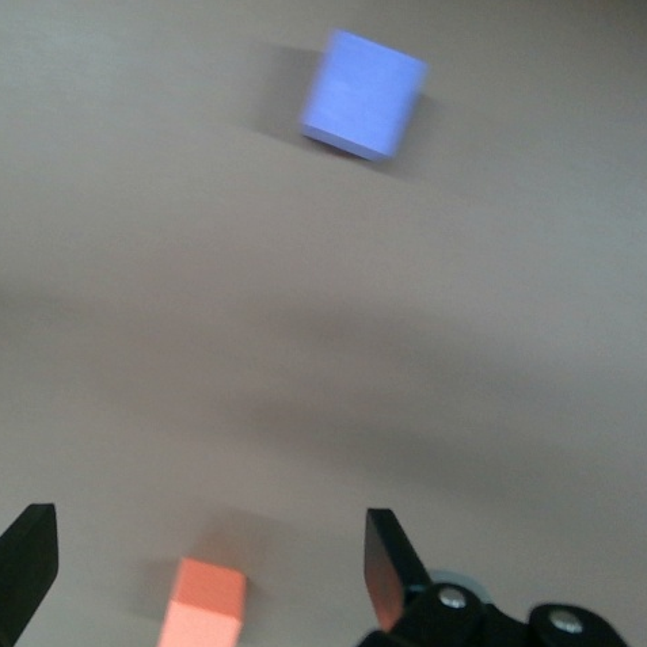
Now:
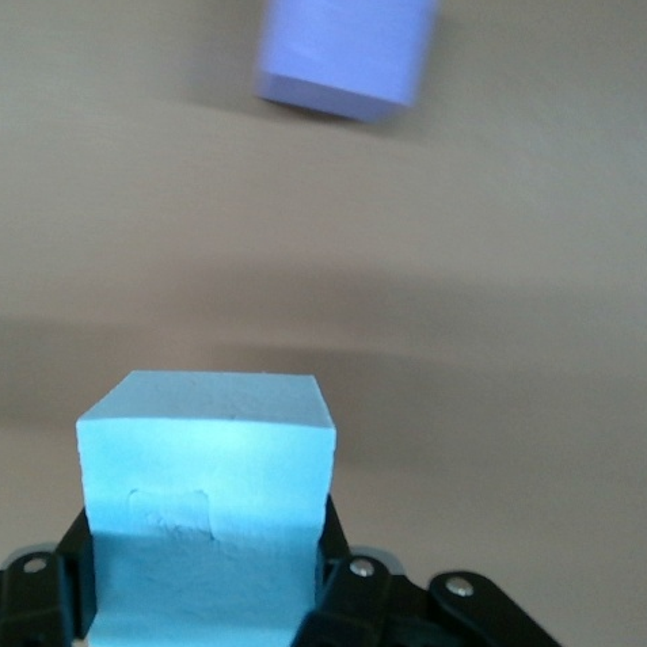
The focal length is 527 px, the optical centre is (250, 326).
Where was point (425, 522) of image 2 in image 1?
[373, 453]
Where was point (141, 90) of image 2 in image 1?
[225, 118]
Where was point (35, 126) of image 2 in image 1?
[153, 131]
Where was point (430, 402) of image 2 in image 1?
[389, 363]
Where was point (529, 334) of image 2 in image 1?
[467, 326]
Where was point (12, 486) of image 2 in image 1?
[90, 371]
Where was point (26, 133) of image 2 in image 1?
[146, 135]
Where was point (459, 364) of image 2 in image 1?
[413, 339]
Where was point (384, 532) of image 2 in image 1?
[343, 454]
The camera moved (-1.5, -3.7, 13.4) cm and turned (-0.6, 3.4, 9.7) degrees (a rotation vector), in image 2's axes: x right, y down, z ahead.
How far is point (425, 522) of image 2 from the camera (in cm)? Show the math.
Same point in image 1: (373, 453)
Lens distortion: small
With the camera's turn undone = (373, 453) rotated by (0.6, -3.4, -9.7) degrees = (359, 426)
Parallax in y = 426 - 522 = -96 px
Pixels from centre = 426 - 326 = 100 px
Depth = (focal length * move down - pixels from centre * move ahead) / parallax = (527 * (-3.7) - 100 * 13.4) / (-96) = (-1949.9 - 1340) / (-96) = -3289.9 / (-96) = 34.3 cm
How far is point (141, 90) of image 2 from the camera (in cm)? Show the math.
Same point in image 1: (225, 118)
Lens distortion: small
With the camera's turn undone = (225, 118) rotated by (0.6, -3.4, -9.7) degrees = (158, 120)
Parallax in y = 120 - 90 = 30 px
Pixels from centre = 120 - 326 = -206 px
Depth = (focal length * move down - pixels from centre * move ahead) / parallax = (527 * (-3.7) - (-206) * 13.4) / 30 = (-1949.9 - (-2760.4)) / 30 = 810.5 / 30 = 27.0 cm
